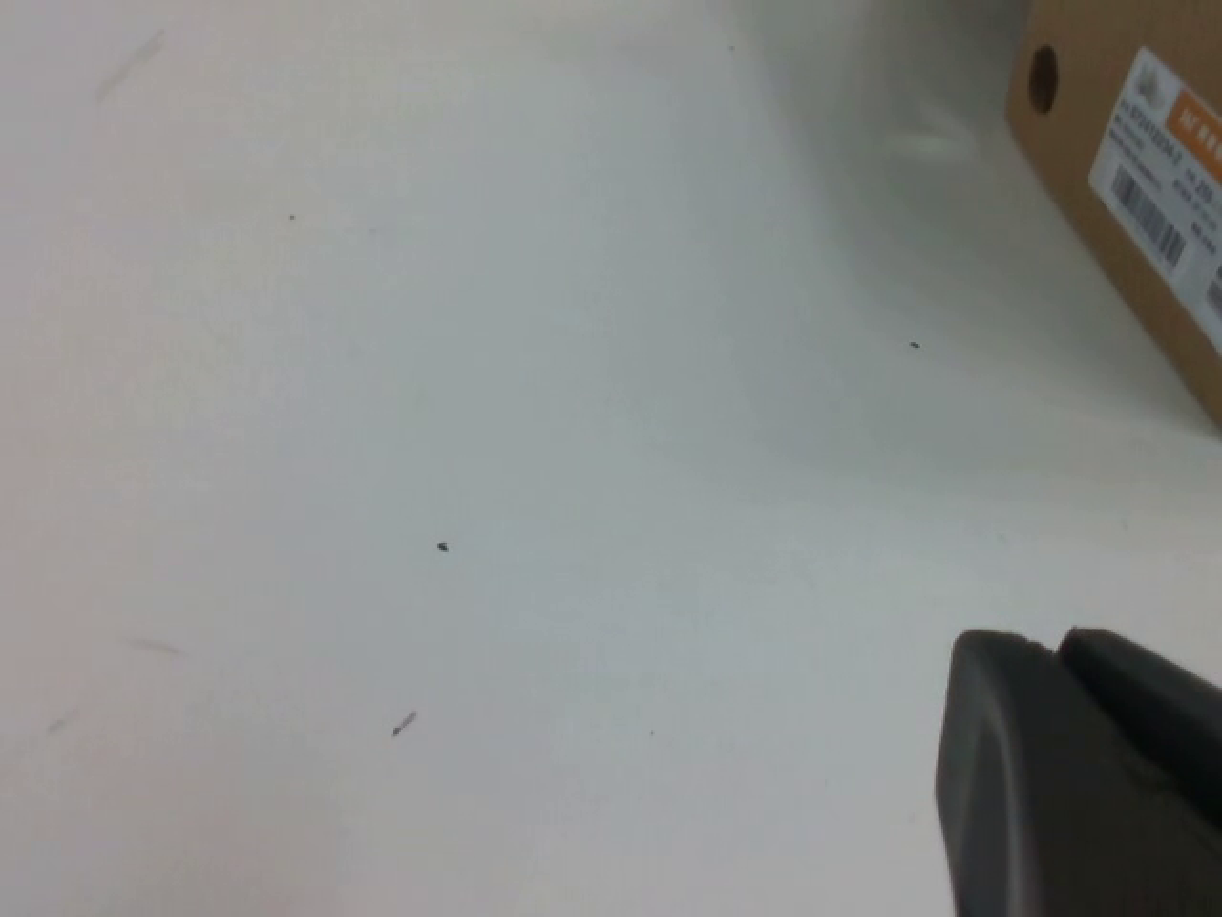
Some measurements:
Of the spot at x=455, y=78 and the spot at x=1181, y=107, the spot at x=455, y=78 is lower.
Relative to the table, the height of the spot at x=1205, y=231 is 4.1 cm.
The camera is 20.6 cm above the table.
